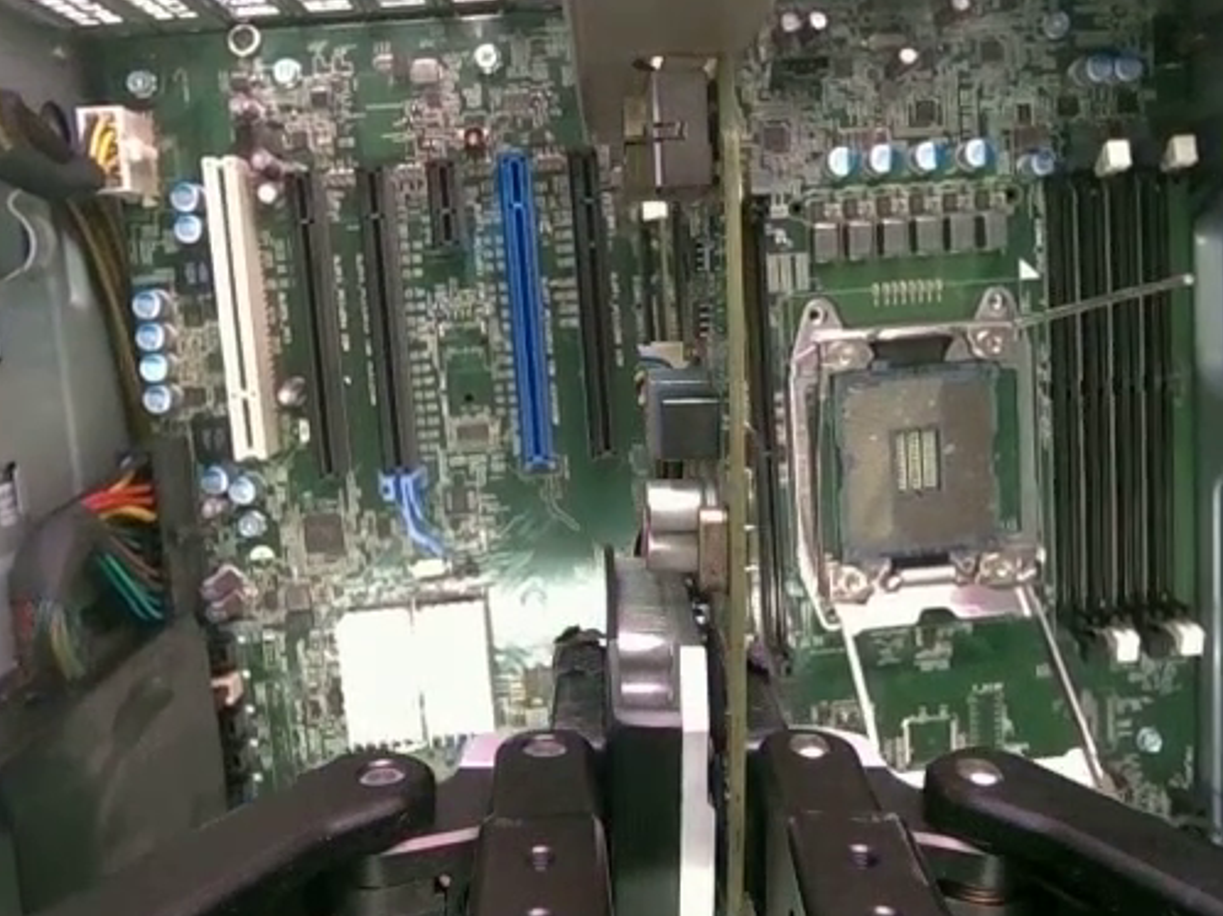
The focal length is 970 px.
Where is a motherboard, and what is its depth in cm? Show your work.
Location: (418, 305)
Opposite edges: (147, 375), (1188, 355)
Apparent size = √((1188 − 147)² + (375 − 355)²) = 1041 px
Actual size ≈ 31.5 cm
Depth = focal length × actual size ÷ apparent size = 970 × 31.5 ÷ 1041 = 29.4 cm
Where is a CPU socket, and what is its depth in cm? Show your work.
Location: (914, 423)
Opposite edges: (906, 325), (922, 619)
Apparent size = √((922 − 906)² + (619 − 325)²) = 294 px
Actual size ≈ 8.9 cm
Depth = focal length × actual size ÷ apparent size = 970 × 8.9 ÷ 294 = 29.4 cm
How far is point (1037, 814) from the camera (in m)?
0.092
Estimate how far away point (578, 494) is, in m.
0.294
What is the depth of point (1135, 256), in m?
0.295
